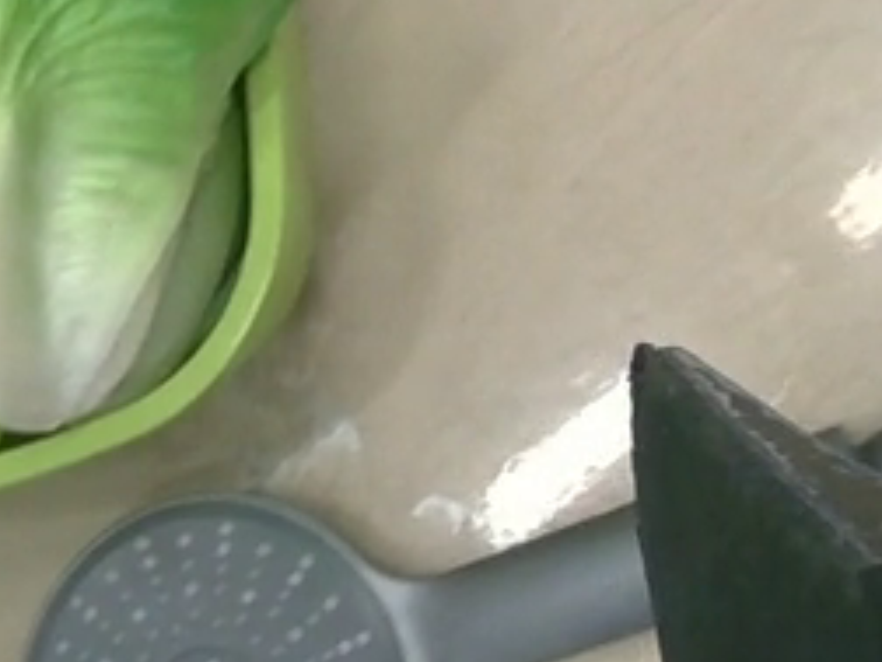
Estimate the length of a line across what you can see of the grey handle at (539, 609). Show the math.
Physical span ~ 3.0 cm
Edges: (517, 548), (557, 660)
Span in pixels = sqrt((557 - 517)**2 + (660 - 548)**2) = 119 px
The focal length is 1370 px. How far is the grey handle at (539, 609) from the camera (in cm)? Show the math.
Distance from the camera = focal length * physical span / span in pixels = 1370 * 3.0 / 119 = 34.5 cm
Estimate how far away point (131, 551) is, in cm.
38.7
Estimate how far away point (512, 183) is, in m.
0.405
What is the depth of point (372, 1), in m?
0.434
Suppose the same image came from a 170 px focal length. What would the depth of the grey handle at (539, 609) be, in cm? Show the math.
Distance from the camera = focal length * physical span / span in pixels = 170 * 3.0 / 119 = 4.3 cm
